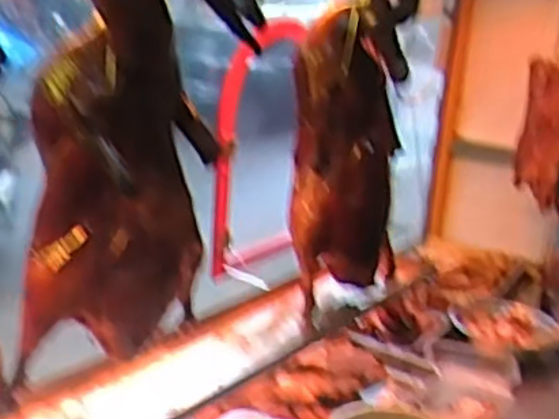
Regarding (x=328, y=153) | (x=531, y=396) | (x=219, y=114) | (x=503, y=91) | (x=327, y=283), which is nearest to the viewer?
(x=328, y=153)

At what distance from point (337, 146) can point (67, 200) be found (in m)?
0.402

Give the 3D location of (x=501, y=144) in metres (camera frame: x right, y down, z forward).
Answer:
(0.577, -0.168, 2.011)

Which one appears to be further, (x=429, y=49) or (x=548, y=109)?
(x=429, y=49)

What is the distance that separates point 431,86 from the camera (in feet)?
7.356

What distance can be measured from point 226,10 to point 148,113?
9.7 cm

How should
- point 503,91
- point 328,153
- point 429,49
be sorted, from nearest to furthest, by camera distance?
point 328,153
point 503,91
point 429,49

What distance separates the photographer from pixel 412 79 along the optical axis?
227.2 centimetres

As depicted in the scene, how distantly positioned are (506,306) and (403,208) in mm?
705

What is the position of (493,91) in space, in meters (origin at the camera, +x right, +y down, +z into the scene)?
(0.557, -0.307, 2.021)

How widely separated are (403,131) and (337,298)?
140.9cm

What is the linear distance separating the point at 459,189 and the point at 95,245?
1.764 m

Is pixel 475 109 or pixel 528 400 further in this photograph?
pixel 475 109

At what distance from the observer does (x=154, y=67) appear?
0.587 meters

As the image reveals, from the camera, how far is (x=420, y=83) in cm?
225.0

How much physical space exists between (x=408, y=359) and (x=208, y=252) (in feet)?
1.404

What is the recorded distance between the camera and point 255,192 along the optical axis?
1.721m

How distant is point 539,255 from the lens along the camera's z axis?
1.970 meters

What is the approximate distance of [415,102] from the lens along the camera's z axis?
2285 millimetres

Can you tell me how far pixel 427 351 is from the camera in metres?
1.522

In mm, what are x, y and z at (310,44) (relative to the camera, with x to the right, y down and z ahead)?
(37, -196, 921)

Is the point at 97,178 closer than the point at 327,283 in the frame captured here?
Yes

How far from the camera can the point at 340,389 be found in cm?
131.3
